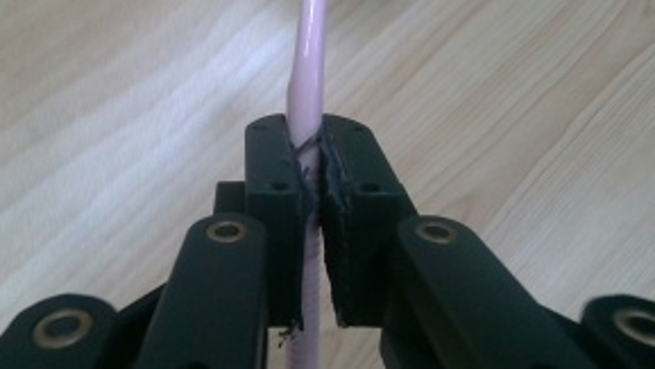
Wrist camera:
<question>Tell me how far into the scene the point at (377, 306) sits, measured from the camera.
a. 0.043 m
b. 0.087 m</question>
<answer>b.</answer>
<question>Figure out whether the point at (121, 155) or the point at (651, 313) is nearer the camera.
a. the point at (121, 155)
b. the point at (651, 313)</question>
<answer>b.</answer>
<question>Of the point at (44, 184) and the point at (570, 148), which has the smaller depth?
a. the point at (570, 148)
b. the point at (44, 184)</question>
<answer>b.</answer>
<question>Depth of the point at (375, 12) from the viewer?
a. 0.220 m
b. 0.138 m
c. 0.350 m</question>
<answer>a.</answer>
<question>What's the camera's distance to the point at (529, 100)?
a. 0.140 m
b. 0.233 m</question>
<answer>b.</answer>
